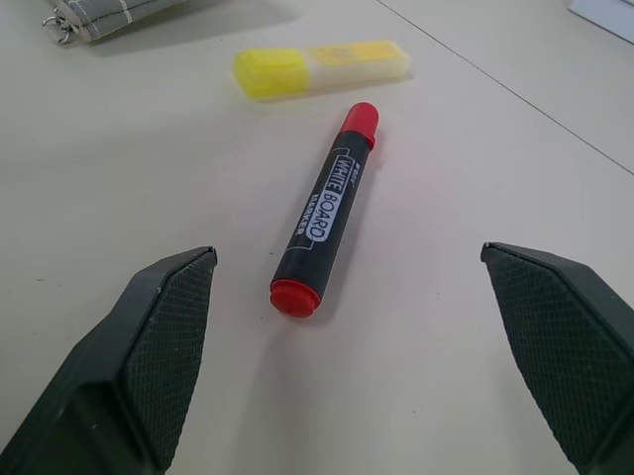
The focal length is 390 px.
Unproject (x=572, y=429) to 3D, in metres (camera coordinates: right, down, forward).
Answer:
(0.045, 0.033, 0.068)

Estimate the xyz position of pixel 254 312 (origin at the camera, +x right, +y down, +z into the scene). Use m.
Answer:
(-0.020, 0.025, 0.132)

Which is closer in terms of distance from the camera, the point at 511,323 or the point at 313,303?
the point at 511,323

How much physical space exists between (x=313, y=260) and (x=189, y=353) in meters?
0.055

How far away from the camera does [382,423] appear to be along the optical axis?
11.7 centimetres

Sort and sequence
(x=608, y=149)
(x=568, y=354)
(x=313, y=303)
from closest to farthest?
(x=568, y=354) < (x=313, y=303) < (x=608, y=149)

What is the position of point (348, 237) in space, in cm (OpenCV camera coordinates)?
(1.5, 0.0, 16.4)

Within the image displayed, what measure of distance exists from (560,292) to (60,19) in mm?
232

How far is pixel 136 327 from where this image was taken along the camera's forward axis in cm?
6.2

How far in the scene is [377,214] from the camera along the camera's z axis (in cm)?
17.5

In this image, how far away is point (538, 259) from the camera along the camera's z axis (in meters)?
0.080

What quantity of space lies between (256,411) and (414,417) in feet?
0.158

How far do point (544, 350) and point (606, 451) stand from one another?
19mm

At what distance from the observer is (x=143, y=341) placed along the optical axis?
0.201 feet

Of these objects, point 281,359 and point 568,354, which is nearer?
point 568,354

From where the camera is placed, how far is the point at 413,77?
25.7cm

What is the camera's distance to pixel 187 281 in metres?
0.082

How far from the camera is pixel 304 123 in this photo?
0.652ft

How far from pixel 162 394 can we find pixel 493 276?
79 millimetres

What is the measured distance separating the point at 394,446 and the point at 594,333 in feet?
0.233

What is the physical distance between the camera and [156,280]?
7.4cm

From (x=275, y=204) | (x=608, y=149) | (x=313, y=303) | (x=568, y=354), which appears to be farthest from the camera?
(x=608, y=149)

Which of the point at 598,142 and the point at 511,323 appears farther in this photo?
the point at 598,142
